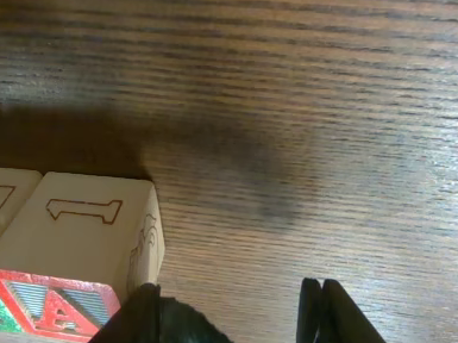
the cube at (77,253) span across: 3.2 cm
